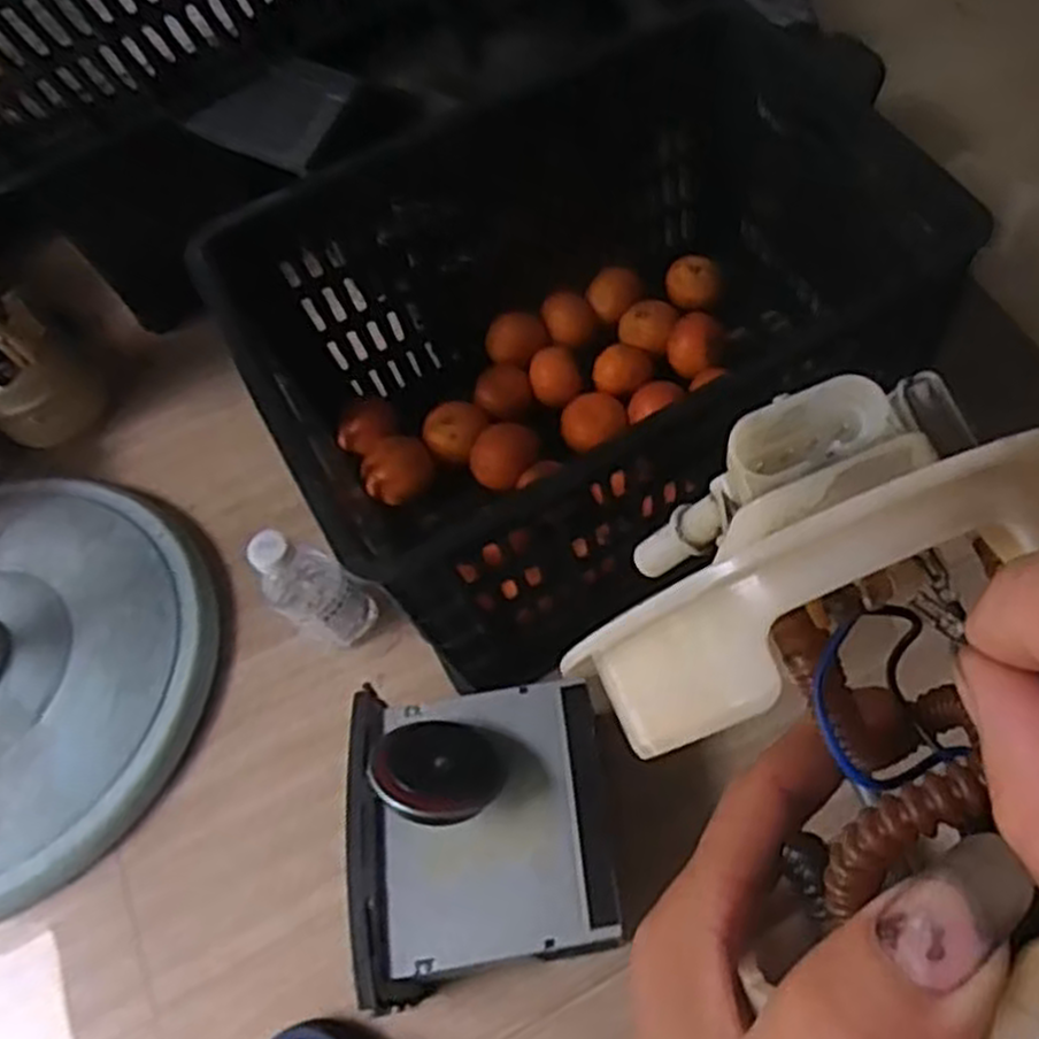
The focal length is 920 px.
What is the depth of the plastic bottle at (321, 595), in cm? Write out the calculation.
Edge pixels: (248, 541), (368, 635)
True size ≈ 12.4 cm
Size in the image = √((368 − 248)² + (635 − 541)²) = 152 px
Depth = focal length × true size ÷ size in the image = 920 × 12.4 ÷ 152 = 75.1 cm
